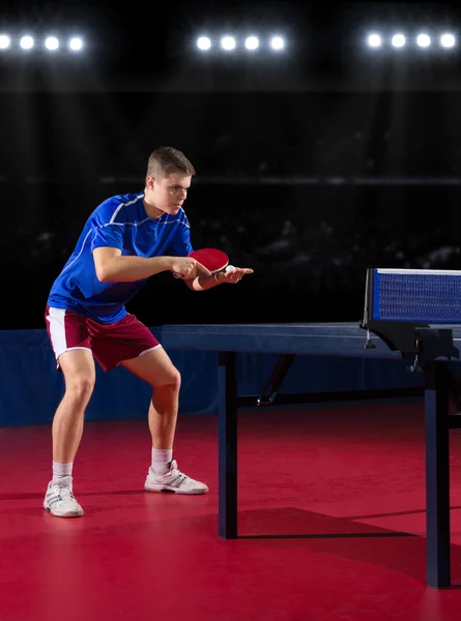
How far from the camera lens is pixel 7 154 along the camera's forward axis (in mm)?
9430

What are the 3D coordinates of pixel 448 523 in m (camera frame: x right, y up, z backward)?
(0.69, -0.68, -3.26)

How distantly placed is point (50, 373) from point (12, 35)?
3.44m

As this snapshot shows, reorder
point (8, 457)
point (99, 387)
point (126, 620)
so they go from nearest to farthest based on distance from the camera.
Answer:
point (126, 620) < point (8, 457) < point (99, 387)

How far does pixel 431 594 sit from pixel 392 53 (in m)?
8.28

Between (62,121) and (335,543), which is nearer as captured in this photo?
(335,543)

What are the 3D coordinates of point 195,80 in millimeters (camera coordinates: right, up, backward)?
(-350, 2287, -10148)

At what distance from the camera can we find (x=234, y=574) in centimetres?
340

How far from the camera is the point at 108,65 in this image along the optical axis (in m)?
9.81

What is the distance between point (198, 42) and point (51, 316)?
20.1 ft

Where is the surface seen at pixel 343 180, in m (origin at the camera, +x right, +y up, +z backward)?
(1.17, 1.35, -10.59)

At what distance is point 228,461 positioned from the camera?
4000 mm

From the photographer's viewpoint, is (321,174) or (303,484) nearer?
(303,484)

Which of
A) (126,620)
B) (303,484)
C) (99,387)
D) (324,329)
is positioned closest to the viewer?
(126,620)

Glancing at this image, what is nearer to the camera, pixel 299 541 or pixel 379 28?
pixel 299 541

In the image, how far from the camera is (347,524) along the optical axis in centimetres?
427

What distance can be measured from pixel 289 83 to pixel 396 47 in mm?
1188

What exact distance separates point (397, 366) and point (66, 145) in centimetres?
374

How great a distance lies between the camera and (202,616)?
2.95 metres

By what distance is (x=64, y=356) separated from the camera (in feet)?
14.9

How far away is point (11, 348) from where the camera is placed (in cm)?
775

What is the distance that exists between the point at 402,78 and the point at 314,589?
8254 millimetres

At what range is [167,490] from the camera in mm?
5008
